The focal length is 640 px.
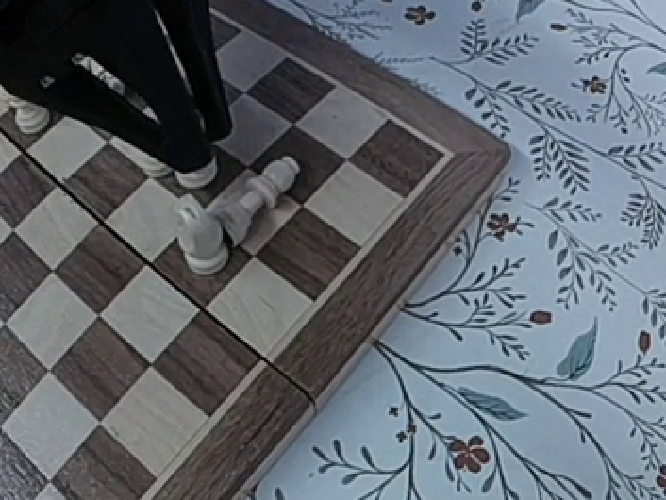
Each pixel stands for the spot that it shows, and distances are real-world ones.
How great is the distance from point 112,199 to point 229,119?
2.73 inches

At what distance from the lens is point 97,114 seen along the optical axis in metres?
0.219

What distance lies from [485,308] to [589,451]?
0.076m

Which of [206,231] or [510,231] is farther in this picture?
[510,231]

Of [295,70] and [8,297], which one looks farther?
[295,70]

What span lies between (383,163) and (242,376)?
108mm

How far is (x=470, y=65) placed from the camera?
0.334 meters

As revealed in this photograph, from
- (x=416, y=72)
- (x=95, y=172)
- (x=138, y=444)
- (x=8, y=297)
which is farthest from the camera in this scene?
(x=416, y=72)

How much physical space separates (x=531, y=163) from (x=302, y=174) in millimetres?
116

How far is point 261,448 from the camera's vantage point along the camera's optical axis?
0.714 ft

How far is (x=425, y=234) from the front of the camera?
10.11 inches

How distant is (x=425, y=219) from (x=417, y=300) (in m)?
0.036

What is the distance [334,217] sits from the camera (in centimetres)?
26.0

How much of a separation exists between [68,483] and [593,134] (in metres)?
0.293

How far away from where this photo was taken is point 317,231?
0.257 m

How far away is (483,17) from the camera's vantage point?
0.352m

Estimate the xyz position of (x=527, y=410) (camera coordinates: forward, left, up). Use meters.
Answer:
(0.249, -0.079, -0.066)

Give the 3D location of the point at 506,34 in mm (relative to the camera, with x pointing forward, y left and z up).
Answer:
(346, -98, 124)

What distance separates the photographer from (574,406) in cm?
24.9

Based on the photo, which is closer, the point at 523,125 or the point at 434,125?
the point at 434,125

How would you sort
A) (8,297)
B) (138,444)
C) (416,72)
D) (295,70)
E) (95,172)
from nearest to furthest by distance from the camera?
(138,444) < (8,297) < (95,172) < (295,70) < (416,72)

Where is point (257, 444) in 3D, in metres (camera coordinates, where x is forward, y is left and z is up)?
(0.218, 0.027, -0.068)

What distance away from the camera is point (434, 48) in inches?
13.34
